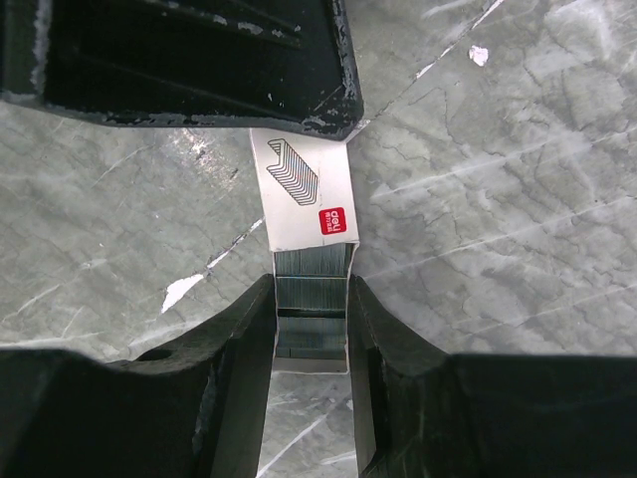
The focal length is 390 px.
- depth reading for pixel [584, 160]: 0.138 metres.
- pixel [256, 168] depth from viewpoint: 0.130 metres.
- farther one between pixel [234, 142] and pixel [505, 413]: Pixel [234, 142].
- measured distance pixel [234, 142] to pixel [256, 168]: 0.019 metres.
- true distance pixel [183, 191] to pixel [505, 413]: 0.137 metres.
- range to pixel [544, 278]: 0.149 metres.
- distance camera to pixel [46, 284]: 0.157 metres.
- straight-line distance pixel [544, 278] to pixel [584, 160]: 0.045 metres.
